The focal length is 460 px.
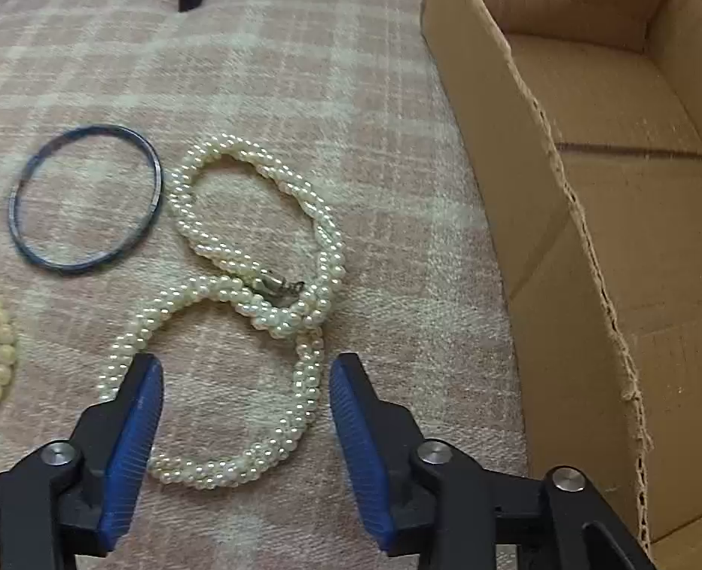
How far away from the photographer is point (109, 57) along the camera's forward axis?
19.1cm

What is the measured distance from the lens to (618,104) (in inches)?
7.81

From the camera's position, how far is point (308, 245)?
16.1 cm

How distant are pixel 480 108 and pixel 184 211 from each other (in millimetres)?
112

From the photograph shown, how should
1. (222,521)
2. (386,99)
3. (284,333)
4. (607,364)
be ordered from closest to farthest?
(607,364) → (222,521) → (284,333) → (386,99)

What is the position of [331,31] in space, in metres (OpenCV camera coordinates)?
(-0.005, -0.124, 0.205)

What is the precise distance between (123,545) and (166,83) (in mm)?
191

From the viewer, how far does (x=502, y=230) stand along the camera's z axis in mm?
149

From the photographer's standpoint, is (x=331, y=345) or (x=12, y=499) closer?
(x=12, y=499)

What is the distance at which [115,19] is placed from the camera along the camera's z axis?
0.204 m

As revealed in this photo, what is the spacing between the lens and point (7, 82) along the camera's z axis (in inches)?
7.18

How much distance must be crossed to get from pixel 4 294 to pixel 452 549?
0.172m

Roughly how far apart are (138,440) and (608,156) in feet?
0.689

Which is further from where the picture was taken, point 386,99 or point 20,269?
point 386,99

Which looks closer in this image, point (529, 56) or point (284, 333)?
point (284, 333)

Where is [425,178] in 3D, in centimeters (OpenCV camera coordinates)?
(3.0, -4.0, 17.4)

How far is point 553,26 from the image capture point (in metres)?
0.208

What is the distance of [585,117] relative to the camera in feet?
0.628

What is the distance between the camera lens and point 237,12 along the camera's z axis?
0.678 ft

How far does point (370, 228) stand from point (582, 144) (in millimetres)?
110

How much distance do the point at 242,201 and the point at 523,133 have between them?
0.101 metres

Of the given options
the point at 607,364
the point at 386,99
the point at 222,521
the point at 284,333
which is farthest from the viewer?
the point at 386,99

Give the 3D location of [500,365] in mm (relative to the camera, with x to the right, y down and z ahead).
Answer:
(51, 27, 149)
